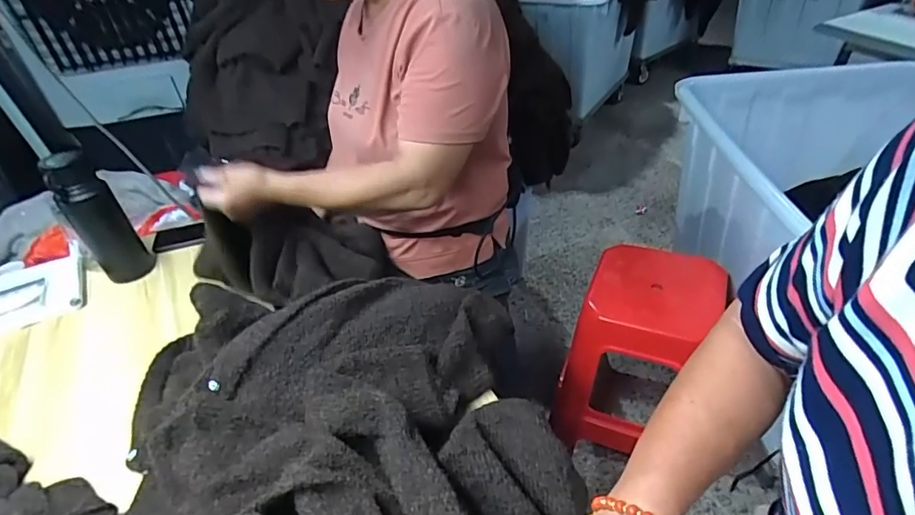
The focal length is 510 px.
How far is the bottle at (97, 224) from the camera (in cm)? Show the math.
Edge pixels: (53, 153), (137, 280)
Actual size ≈ 27.7 cm
Size in pixels = √((137 - 53)² + (280 - 153)²) = 152 px
Distance from the camera = focal length × actual size / size in pixels = 510 × 27.7 / 152 = 92.9 cm
